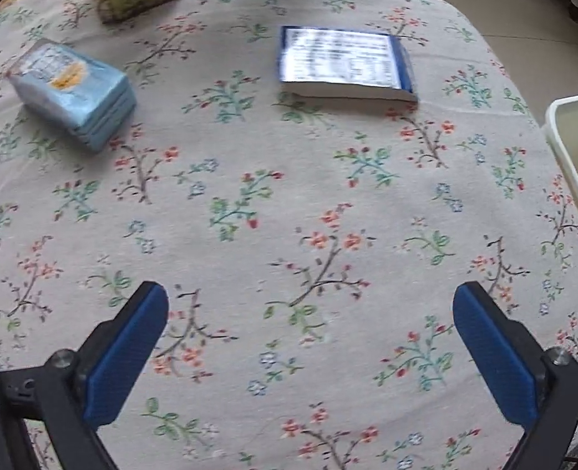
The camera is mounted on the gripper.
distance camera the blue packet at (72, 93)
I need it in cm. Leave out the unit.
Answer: 18.2
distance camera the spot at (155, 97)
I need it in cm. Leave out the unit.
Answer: 22.2
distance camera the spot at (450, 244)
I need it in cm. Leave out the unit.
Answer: 20.3
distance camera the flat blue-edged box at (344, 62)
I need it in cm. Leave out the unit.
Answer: 21.4
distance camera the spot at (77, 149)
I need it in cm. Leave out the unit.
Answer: 20.8
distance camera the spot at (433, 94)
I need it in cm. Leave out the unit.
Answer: 23.2
